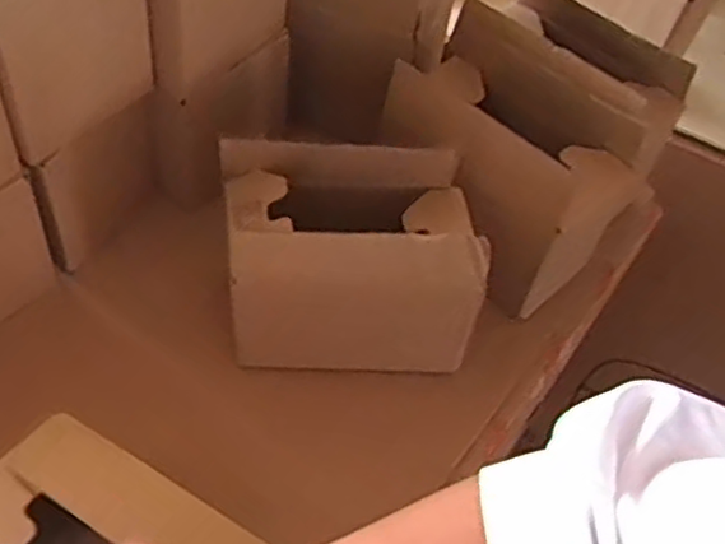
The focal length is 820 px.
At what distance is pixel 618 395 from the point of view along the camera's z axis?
0.424m

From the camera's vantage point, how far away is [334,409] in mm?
699

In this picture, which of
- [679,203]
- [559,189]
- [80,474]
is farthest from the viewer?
[679,203]

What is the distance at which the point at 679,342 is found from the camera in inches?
45.54

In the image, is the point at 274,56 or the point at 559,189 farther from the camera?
the point at 274,56

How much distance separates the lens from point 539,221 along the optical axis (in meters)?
0.712

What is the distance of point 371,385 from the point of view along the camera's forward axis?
0.720 meters

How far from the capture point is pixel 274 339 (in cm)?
69.0

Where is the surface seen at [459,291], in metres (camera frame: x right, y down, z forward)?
(0.073, 0.015, 0.640)

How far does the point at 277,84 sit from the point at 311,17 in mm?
71

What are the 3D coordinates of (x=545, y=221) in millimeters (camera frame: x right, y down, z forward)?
(151, -42, 704)

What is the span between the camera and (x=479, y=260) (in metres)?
0.618

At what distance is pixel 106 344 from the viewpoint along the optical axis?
0.718m

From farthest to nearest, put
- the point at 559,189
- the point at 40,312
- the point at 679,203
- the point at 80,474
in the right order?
the point at 679,203, the point at 40,312, the point at 559,189, the point at 80,474

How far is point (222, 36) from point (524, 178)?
272 millimetres

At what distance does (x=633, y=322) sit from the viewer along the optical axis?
3.821ft

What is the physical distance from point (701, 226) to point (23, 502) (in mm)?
837

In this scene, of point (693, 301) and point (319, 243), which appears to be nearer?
point (319, 243)

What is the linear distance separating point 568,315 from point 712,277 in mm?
373

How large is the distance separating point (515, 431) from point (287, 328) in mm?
222

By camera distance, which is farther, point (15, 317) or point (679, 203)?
point (679, 203)

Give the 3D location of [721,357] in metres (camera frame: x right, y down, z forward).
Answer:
(0.471, 0.113, 1.144)

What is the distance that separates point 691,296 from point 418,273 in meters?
0.620
